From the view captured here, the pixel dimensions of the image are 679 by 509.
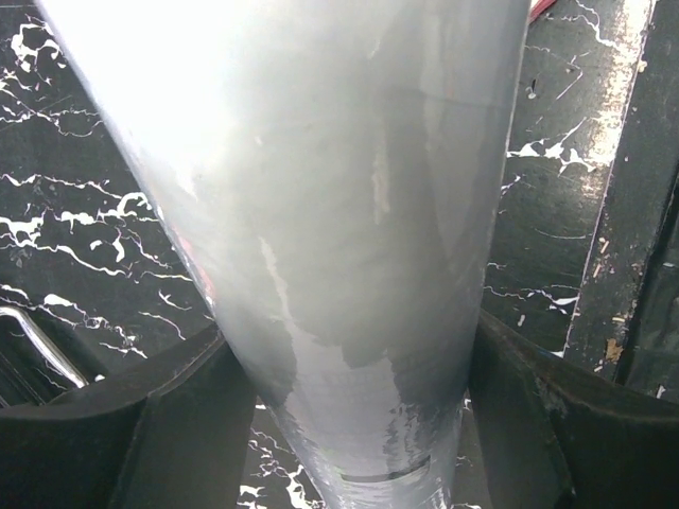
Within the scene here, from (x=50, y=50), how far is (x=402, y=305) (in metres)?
0.353

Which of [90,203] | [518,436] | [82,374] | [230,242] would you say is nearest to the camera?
[230,242]

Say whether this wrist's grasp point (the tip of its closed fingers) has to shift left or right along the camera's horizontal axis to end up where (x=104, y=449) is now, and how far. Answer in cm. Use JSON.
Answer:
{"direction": "left", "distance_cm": 3.9}

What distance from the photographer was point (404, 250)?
0.222ft

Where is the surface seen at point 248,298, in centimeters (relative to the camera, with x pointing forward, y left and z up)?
(7.6, 1.5, -0.7)

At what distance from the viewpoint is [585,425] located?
0.207 ft

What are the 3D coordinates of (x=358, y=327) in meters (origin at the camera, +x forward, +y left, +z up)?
(0.077, -0.003, -0.012)

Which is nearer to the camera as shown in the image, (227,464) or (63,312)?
(227,464)

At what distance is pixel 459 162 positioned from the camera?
63 millimetres

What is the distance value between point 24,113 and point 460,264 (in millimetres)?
372

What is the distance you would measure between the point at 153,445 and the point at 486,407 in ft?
0.264

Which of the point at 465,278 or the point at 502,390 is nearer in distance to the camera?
the point at 465,278

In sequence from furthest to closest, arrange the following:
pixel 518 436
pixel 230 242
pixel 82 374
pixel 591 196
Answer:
pixel 82 374 → pixel 591 196 → pixel 518 436 → pixel 230 242

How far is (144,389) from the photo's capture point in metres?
0.080

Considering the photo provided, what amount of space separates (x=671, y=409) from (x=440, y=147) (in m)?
0.054

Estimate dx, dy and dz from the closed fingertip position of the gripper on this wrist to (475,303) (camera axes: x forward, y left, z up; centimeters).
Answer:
(-5.4, -2.1, 0.9)

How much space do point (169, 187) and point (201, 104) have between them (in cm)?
1.6

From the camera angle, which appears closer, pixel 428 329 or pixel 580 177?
pixel 428 329

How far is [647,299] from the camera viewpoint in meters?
0.242

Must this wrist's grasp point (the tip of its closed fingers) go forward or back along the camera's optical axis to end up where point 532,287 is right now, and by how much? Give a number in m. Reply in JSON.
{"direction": "forward", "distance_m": 0.106}

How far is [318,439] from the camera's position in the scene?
4.45 inches

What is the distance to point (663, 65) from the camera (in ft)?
0.716

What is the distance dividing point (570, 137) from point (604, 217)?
4.8cm

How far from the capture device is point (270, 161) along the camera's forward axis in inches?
2.23

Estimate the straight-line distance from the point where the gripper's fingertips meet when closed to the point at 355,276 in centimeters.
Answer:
8.2

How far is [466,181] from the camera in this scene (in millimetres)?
66

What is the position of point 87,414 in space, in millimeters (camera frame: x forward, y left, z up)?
(63, 33, -21)
